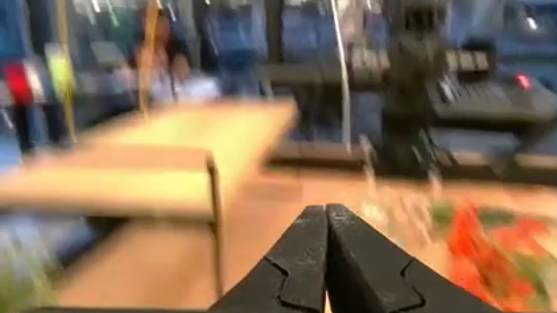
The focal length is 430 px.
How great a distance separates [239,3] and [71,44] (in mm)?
1382

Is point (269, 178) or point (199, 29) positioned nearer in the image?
point (269, 178)

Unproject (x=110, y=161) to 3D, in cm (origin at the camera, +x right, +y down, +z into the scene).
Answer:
(-15.5, 0.5, 39.2)

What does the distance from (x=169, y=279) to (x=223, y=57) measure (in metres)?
2.952

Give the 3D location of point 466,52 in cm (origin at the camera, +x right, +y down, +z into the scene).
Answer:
(24.6, -13.6, 55.8)

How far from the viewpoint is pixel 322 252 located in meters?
0.078

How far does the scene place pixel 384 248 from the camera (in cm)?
8.0

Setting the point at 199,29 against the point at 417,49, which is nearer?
the point at 417,49

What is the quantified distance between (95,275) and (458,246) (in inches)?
15.54

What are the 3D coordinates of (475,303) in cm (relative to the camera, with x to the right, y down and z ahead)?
(2.8, 2.1, 6.1)

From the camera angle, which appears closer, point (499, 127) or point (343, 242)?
point (343, 242)

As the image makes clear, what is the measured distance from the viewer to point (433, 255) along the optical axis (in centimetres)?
50.6

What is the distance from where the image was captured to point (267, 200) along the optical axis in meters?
0.680

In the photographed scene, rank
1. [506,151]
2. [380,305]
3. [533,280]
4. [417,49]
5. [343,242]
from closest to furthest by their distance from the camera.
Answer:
[380,305] → [343,242] → [533,280] → [417,49] → [506,151]

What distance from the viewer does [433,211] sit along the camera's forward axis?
62.0 centimetres

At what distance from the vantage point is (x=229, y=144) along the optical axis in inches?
17.39

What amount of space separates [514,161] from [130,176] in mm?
619

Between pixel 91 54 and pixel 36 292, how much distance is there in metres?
3.537

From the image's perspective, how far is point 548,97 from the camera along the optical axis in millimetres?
1084

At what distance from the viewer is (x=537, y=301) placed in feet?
1.358

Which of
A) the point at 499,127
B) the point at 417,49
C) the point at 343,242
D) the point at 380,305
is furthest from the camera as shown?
the point at 499,127

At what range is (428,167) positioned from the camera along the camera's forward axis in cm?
75.0
